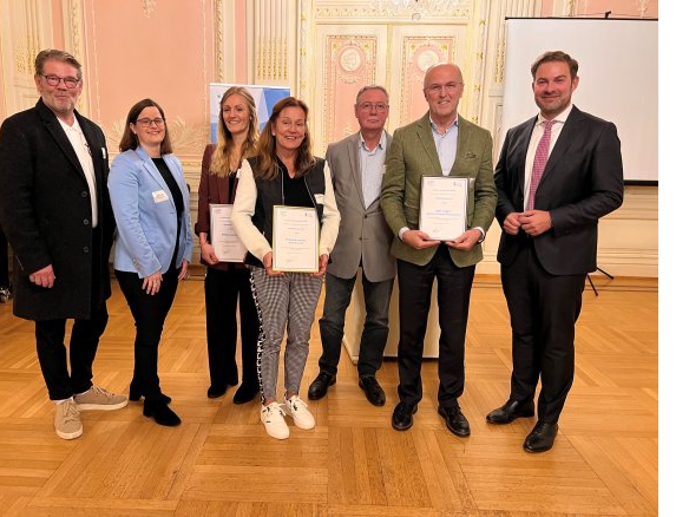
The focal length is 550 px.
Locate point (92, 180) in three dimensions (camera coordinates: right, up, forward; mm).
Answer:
(-1081, 337, 2308)

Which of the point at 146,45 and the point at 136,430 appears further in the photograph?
the point at 146,45

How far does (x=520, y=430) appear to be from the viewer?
2.63 meters

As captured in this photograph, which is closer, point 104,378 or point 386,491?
point 386,491

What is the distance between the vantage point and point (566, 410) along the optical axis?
289cm

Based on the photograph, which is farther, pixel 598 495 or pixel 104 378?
pixel 104 378

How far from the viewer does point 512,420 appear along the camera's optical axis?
2720 millimetres

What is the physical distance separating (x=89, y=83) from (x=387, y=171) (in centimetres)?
465

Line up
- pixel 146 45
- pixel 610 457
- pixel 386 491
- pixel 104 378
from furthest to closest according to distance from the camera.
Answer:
1. pixel 146 45
2. pixel 104 378
3. pixel 610 457
4. pixel 386 491

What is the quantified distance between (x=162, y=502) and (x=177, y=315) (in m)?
2.59

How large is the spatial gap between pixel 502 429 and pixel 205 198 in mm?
1813

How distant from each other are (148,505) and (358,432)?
3.21 feet

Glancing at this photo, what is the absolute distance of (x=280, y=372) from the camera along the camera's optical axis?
3.21m

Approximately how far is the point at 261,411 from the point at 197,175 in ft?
13.2

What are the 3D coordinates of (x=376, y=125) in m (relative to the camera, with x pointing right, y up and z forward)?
(0.16, 0.64, 2.68)

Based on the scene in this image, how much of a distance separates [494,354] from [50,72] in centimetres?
303

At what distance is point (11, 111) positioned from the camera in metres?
5.10

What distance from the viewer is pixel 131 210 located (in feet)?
7.54

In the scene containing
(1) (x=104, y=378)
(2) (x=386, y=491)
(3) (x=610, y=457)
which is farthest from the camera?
(1) (x=104, y=378)

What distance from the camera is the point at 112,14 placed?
5.75 m

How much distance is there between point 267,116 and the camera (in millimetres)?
5714

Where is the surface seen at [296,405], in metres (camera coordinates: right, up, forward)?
(-0.22, -0.69, 2.57)

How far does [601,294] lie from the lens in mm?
5596
